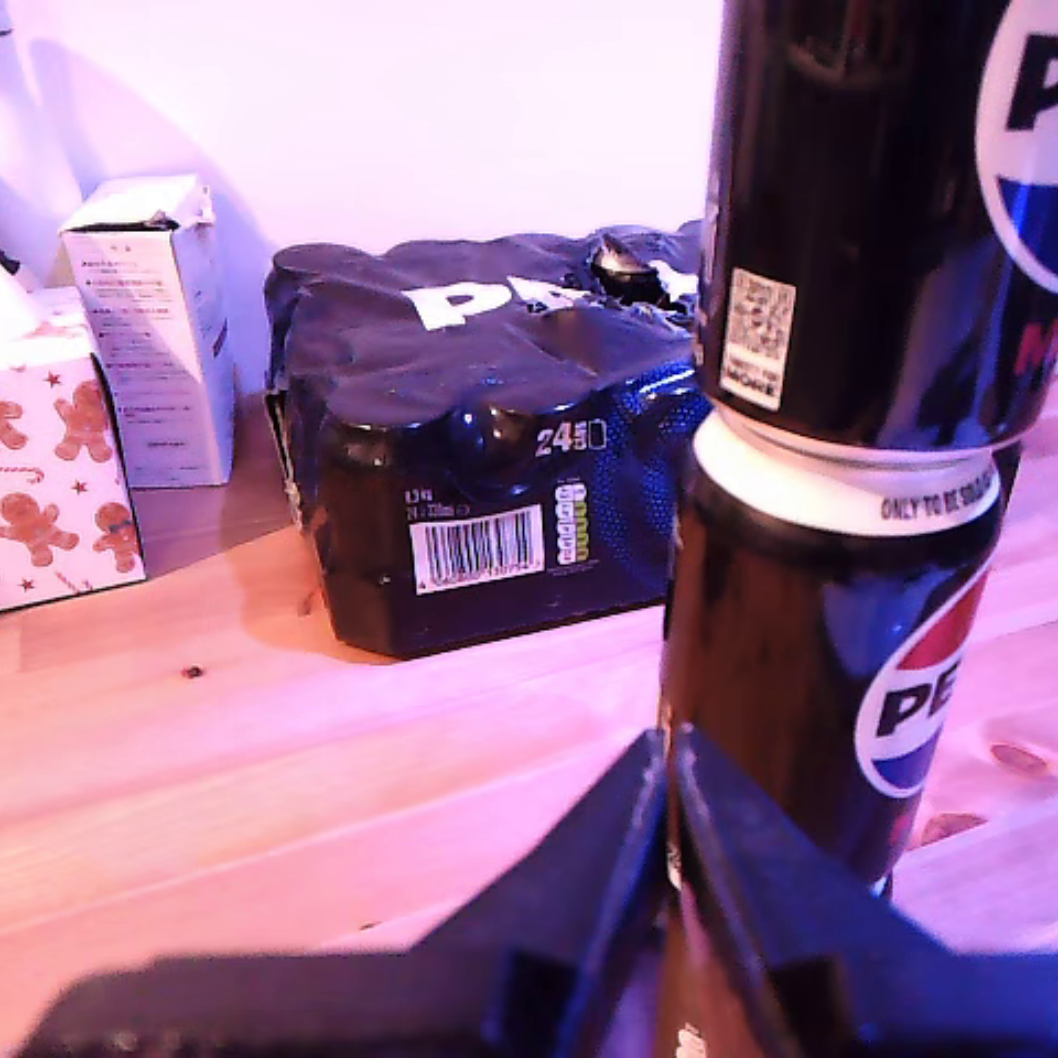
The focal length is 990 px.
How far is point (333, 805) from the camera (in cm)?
39.4
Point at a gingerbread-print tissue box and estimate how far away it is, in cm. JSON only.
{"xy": [5, 477], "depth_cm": 44.7}
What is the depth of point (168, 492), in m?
0.578
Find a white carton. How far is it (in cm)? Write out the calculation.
Position in the image: (153, 331)
Opposite edges: (129, 179), (185, 489)
Size in the image = sqrt((185 - 129)^2 + (489 - 179)^2) = 315 px
Real size: about 17.3 cm
Depth = focal length * real size / size in the image = 990 * 17.3 / 315 = 54.4 cm
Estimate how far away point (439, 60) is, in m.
0.601
